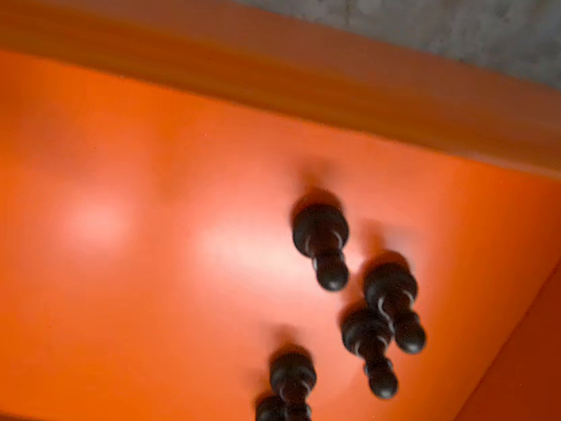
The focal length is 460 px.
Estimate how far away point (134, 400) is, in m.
0.16
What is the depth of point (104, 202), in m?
0.13
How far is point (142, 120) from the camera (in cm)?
11.6
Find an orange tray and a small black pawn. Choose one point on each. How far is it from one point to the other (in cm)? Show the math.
Orange tray: pixel (1, 150), depth ≈ 12.1 cm
Small black pawn: pixel (321, 232), depth ≈ 12.0 cm
Difference in the image plane ≈ 8.7 cm
Depth difference = 12.1 - 12.0 = 0.1 cm
Distance = sqrt(difference in the image plane^2 + depth difference^2) = sqrt(8.7^2 + 0.1^2) = 8.7 cm
